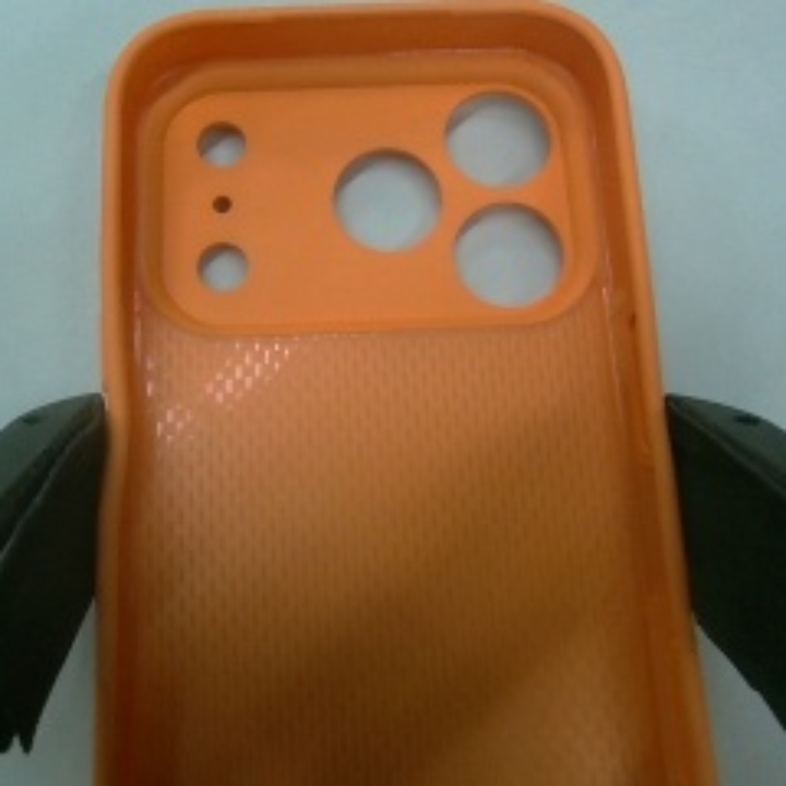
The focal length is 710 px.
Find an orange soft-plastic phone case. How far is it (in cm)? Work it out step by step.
Location: (394, 597)
Opposite edges: (109, 393), (659, 393)
Size in pixels = 659 - 109 = 550 px
Physical size ≈ 6.8 cm
Distance from the camera = focal length * physical size / size in pixels = 710 * 6.8 / 550 = 8.8 cm
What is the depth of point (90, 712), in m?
0.09
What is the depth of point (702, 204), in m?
0.12
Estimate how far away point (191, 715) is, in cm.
8.6
